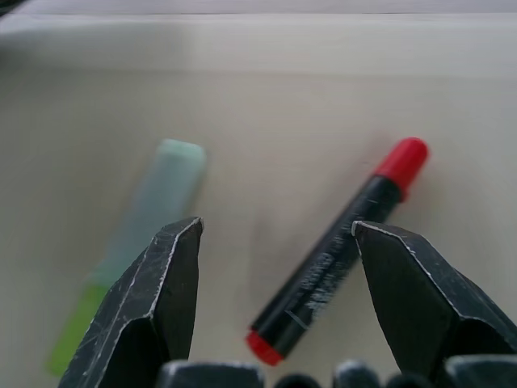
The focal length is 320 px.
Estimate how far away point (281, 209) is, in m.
0.148
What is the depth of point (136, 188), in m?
0.158
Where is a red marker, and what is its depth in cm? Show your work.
Pixel: (339, 250)
Opposite edges: (256, 356), (422, 141)
Size in pixels = √((422 - 256)² + (356 - 141)²) = 272 px
Actual size ≈ 11.7 cm
Depth = focal length × actual size / size in pixels = 320 × 11.7 / 272 = 13.8 cm
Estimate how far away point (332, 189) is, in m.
0.150
